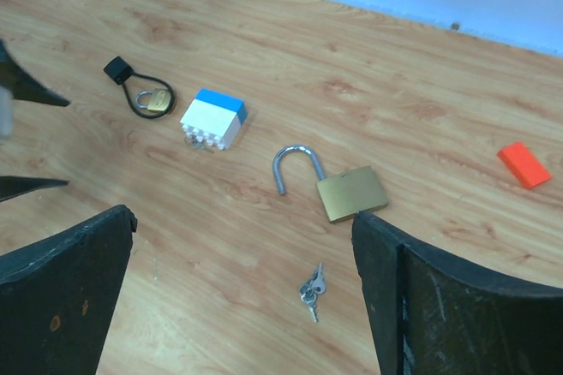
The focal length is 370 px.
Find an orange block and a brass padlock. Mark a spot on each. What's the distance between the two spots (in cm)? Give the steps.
Orange block: pixel (525, 168), depth ~ 39.7 cm
Brass padlock: pixel (351, 190), depth ~ 41.2 cm
Gap in the image plane ~ 18.8 cm
Depth gap = 41.2 - 39.7 = 1.5 cm
Straight-line distance = sqrt(gap in the image plane**2 + depth gap**2) = sqrt(18.8**2 + 1.5**2) = 18.9 cm
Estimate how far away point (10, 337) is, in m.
0.076
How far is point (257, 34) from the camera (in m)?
0.561
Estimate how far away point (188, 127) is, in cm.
46.9
